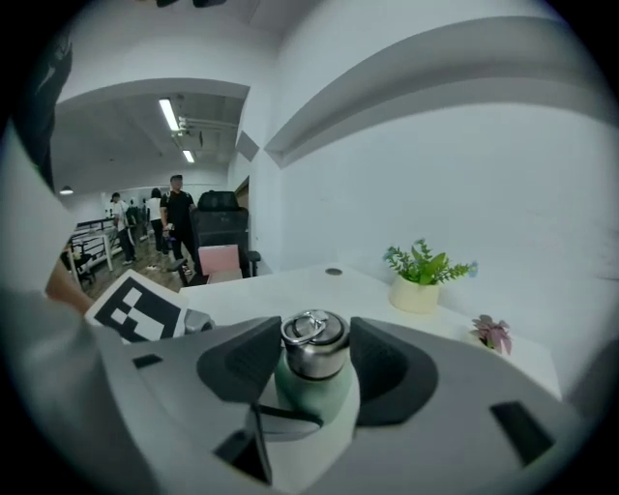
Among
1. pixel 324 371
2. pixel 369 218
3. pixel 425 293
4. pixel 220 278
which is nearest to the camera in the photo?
pixel 324 371

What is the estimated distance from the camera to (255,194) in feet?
3.62

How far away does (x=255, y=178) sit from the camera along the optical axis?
109.1 centimetres

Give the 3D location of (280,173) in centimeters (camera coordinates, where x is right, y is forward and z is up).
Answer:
(-27.6, 112.3, 61.7)

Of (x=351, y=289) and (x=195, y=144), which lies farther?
(x=195, y=144)

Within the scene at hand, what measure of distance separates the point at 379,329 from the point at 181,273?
1.33m

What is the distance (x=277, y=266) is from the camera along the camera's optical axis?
1290 millimetres

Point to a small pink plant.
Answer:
(492, 331)

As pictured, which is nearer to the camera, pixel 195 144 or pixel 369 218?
pixel 369 218

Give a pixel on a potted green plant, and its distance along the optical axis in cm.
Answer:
(418, 275), 31.0 cm

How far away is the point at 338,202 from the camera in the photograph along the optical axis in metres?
0.64

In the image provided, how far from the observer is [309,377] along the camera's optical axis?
95mm

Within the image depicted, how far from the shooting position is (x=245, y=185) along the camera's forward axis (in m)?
2.15

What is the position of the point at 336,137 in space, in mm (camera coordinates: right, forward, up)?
(106, 601, 529)

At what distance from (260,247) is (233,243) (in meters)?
0.28

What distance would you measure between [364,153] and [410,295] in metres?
0.52

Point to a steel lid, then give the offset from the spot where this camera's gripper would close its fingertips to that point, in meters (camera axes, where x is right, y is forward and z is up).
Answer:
(313, 339), offset (0.007, -0.015, -0.012)

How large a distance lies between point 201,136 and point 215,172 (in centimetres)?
125.7

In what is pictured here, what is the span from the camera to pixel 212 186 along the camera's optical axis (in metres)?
3.91

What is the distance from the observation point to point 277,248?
4.117ft
